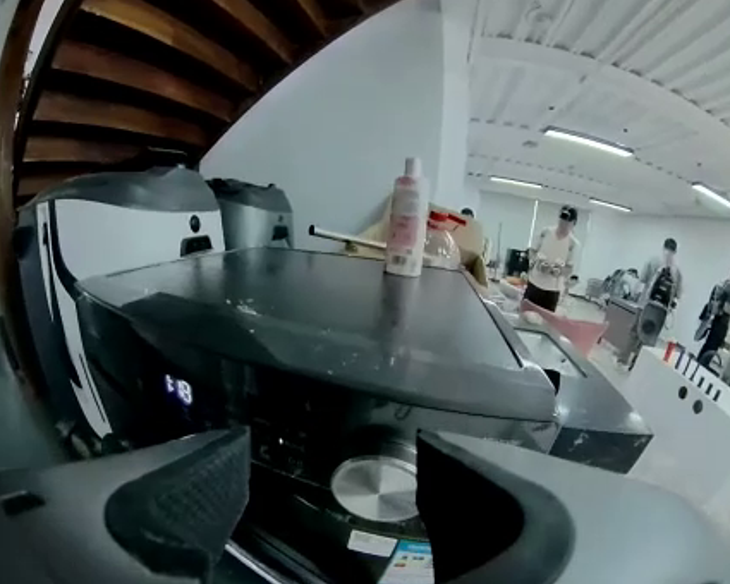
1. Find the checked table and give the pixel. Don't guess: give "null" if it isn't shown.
null
2. Can you see the silver dial?
yes
